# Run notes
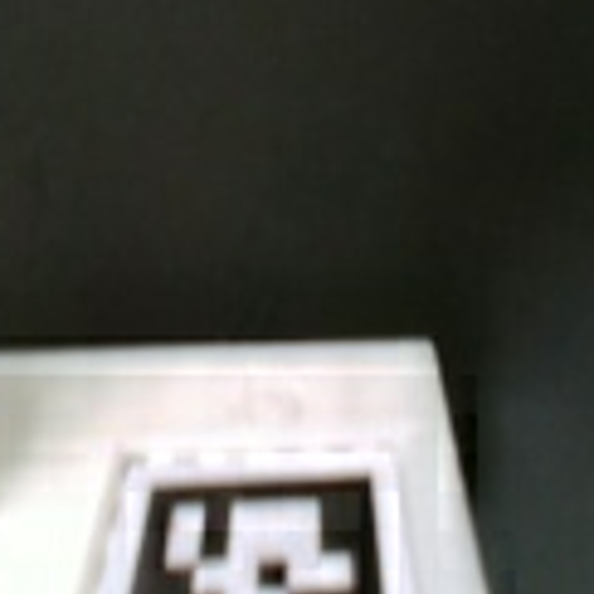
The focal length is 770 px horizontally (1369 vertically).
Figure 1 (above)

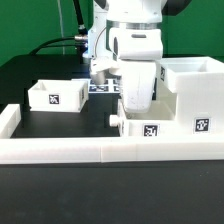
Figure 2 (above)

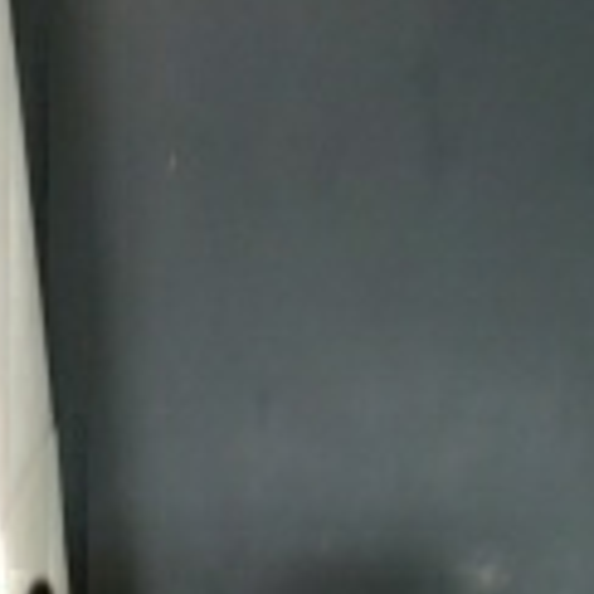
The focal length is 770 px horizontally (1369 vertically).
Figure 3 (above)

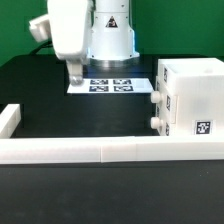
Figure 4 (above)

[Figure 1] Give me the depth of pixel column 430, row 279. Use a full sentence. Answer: Seen from the camera, pixel column 430, row 279 lies at a depth of 0.092 metres.
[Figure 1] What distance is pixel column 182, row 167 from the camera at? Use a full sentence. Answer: The camera sees pixel column 182, row 167 at a depth of 0.091 metres.
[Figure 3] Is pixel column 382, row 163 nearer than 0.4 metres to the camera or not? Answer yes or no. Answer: Yes.
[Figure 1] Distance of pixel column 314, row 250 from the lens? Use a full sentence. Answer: Looking through the camera, pixel column 314, row 250 is about 0.092 metres away.
